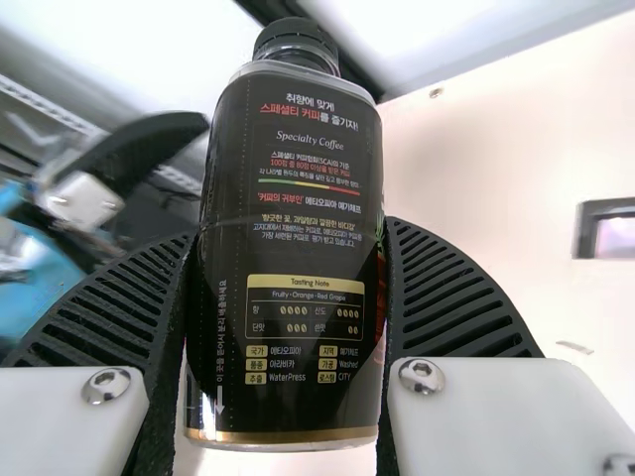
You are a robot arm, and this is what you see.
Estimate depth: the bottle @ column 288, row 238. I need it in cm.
The camera is 9.9 cm from the bottle @ column 288, row 238.
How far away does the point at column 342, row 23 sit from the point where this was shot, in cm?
About 54.7 cm.
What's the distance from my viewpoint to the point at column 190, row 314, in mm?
103 mm, roughly.
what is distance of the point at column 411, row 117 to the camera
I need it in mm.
534 mm.
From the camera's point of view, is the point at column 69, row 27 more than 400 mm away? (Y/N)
Y
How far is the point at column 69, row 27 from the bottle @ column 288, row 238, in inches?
Estimated: 37.8 in.
